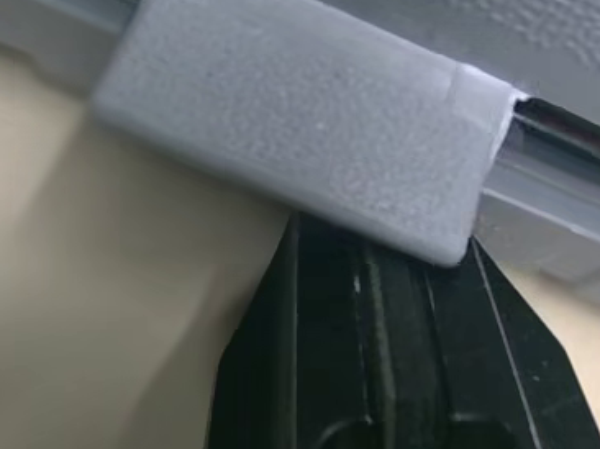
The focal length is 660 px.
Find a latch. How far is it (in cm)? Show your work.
Position in the image: (299, 108)
Edges: (132, 25), (482, 181)
Size in the image = sqrt((482 - 132)^2 + (181 - 25)^2) = 383 px
Physical size ≈ 3.6 cm
Distance from the camera = focal length * physical size / size in the image = 660 * 3.6 / 383 = 6.2 cm
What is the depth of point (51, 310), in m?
0.087
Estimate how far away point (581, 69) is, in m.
0.062
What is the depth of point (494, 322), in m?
0.061
